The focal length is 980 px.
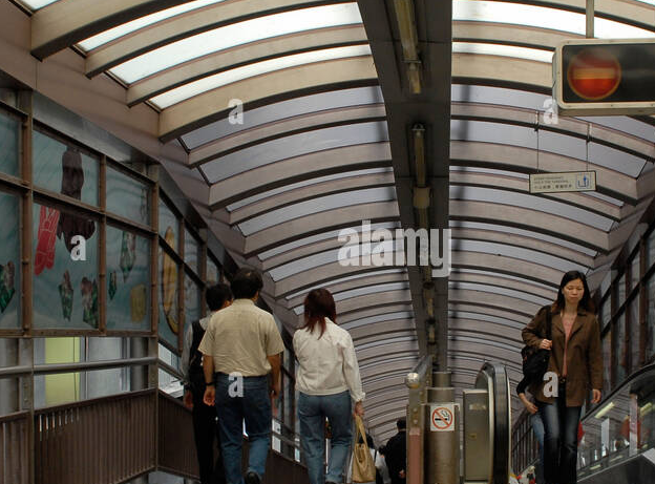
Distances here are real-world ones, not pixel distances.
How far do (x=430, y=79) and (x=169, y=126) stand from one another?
7.77 feet

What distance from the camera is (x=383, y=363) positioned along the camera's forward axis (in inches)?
933

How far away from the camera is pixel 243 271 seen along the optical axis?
6.76 meters

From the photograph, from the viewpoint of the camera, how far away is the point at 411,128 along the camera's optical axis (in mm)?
9238

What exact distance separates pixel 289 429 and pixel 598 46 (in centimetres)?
1247

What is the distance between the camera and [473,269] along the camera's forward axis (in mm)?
15262

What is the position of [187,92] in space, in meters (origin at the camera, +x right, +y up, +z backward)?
(-1.22, 1.31, -8.85)

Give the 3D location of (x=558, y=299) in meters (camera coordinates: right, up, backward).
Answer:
(1.67, -0.42, -6.99)

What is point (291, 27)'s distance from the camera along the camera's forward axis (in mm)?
8100

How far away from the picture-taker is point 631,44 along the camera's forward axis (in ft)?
19.4

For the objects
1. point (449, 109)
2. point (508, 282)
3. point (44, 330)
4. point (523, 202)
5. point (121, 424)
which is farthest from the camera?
point (508, 282)

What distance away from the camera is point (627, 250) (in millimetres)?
11621

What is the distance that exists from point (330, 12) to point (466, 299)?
1031 cm

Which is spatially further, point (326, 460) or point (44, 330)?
point (326, 460)

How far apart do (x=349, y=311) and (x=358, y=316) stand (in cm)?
95

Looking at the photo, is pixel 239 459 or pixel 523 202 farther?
pixel 523 202

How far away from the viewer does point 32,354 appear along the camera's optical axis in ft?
18.2

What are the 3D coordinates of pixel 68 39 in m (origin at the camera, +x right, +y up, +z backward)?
(-1.56, 1.22, -6.17)

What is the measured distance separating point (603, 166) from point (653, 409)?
394cm

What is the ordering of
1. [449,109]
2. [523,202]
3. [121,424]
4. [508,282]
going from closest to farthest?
1. [121,424]
2. [449,109]
3. [523,202]
4. [508,282]

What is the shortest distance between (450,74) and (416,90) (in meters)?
0.39

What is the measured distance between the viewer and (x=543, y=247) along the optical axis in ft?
44.9

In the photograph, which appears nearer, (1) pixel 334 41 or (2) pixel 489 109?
(1) pixel 334 41
